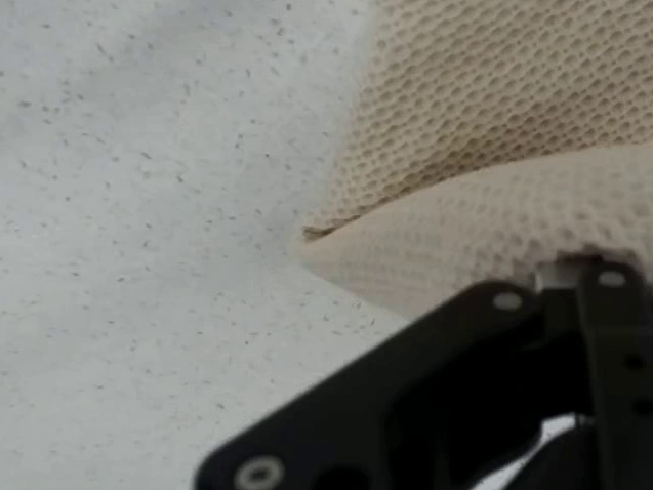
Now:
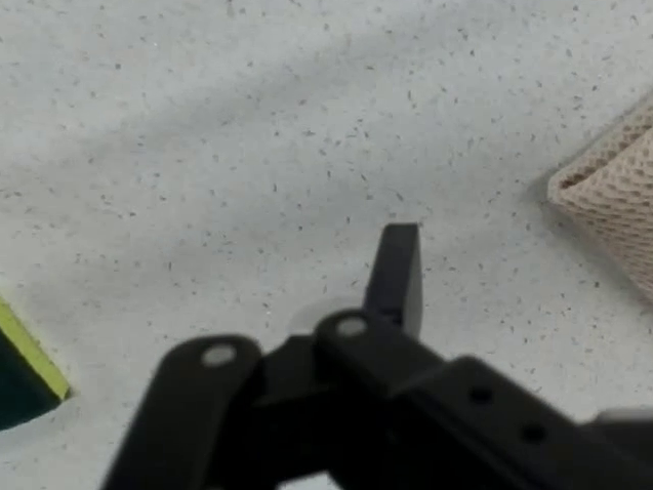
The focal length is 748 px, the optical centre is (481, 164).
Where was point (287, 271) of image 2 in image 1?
[78, 240]
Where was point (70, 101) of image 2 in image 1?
out of view
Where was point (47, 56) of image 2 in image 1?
out of view
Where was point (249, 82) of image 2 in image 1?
out of view
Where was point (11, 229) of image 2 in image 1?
out of view
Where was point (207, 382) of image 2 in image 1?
on the gripper
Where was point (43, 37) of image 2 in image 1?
out of view
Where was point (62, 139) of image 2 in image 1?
out of view
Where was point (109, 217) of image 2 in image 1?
out of view
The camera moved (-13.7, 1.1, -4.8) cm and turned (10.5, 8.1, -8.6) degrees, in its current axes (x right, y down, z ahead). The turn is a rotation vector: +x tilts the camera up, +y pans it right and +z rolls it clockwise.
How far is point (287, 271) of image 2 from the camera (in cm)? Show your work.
In image 1: (78, 240)
Lens distortion: small
Without the rotation = (78, 240) rotated by (-10.5, -8.1, 8.6) degrees = (-105, 318)
Disparity in x = -105 - 287 = -392 px
Pixels from centre = -105 - 481 = -586 px
Depth = (focal length * move right - pixels from centre * move ahead) / disparity = (748 * (-13.7) - (-586) * (-4.8)) / (-392) = (-10247.6 - 2812.8) / (-392) = -13060.4 / (-392) = 33.3 cm
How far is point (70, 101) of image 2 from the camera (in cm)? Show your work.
In image 1: out of view, so can't triangulate
Estimated depth ≈ 30.2 cm
